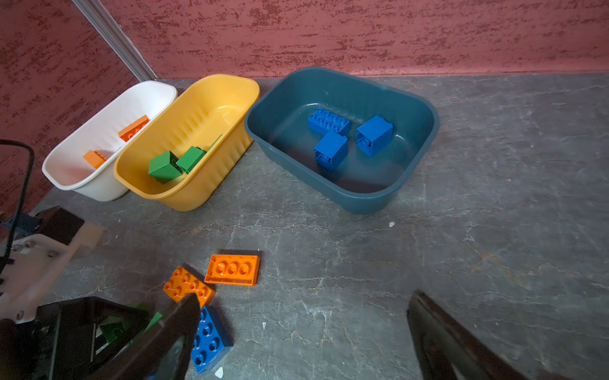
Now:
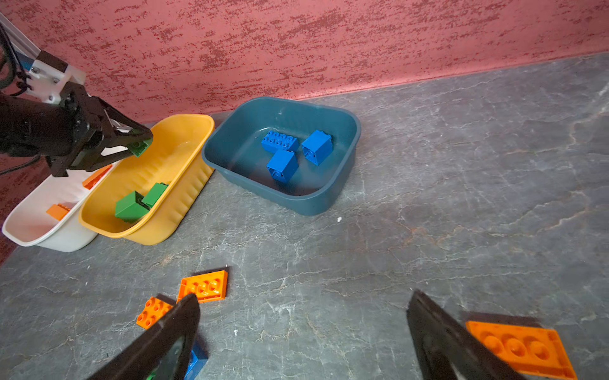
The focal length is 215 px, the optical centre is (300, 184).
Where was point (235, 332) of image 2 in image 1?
[263, 324]
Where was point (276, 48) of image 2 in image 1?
[340, 10]
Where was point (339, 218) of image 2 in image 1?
[391, 223]
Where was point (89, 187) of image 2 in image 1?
[125, 139]
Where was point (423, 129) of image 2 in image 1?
[508, 134]
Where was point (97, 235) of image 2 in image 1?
[129, 190]
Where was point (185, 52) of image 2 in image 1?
[235, 3]
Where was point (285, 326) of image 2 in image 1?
[319, 332]
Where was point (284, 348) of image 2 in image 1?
[317, 356]
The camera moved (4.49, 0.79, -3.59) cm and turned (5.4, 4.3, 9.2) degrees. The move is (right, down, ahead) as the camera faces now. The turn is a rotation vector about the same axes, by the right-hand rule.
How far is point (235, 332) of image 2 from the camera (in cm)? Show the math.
In image 1: (263, 324)
Lens distortion: small, but non-square pixels can throw off triangulation
Depth ≈ 25.3 cm
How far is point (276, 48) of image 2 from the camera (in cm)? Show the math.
In image 1: (340, 10)
Lens distortion: small, but non-square pixels can throw off triangulation
Depth ≈ 43.4 cm
